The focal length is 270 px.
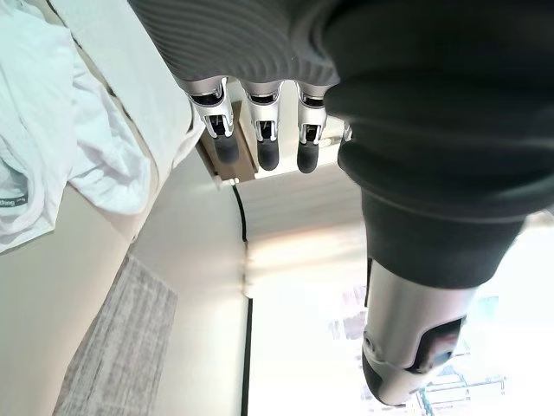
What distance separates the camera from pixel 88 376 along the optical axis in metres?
0.80

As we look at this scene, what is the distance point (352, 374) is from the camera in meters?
1.89

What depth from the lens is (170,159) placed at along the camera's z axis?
2.240 ft

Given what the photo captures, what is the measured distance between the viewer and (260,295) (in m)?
2.41

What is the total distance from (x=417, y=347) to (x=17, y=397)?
1.379ft

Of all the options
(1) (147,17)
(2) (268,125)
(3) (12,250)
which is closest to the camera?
(1) (147,17)

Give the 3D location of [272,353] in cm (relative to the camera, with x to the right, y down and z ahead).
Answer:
(-7.7, 101.0, 210.3)

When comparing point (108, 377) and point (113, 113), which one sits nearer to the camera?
point (113, 113)

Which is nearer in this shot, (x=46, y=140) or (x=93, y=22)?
(x=46, y=140)

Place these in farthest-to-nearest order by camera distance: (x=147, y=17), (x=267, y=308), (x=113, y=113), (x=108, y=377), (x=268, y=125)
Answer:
(x=267, y=308) > (x=108, y=377) > (x=113, y=113) > (x=268, y=125) > (x=147, y=17)

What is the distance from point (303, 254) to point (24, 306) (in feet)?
7.26

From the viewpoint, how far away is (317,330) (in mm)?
2150

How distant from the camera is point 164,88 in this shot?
2.193 ft

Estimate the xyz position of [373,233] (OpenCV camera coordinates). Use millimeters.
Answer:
(21, 2, 63)

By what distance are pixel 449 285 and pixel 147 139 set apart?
0.60 metres

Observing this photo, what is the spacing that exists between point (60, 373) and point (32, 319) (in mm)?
96

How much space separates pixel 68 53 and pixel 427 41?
485mm

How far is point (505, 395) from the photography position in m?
1.63

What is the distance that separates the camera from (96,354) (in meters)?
0.84

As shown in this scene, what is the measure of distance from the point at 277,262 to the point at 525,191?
95.84 inches

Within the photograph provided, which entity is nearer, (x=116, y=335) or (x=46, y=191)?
(x=46, y=191)

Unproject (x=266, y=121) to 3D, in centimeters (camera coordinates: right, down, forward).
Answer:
(-0.9, -5.9, 15.7)

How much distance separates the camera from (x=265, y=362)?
81.43 inches
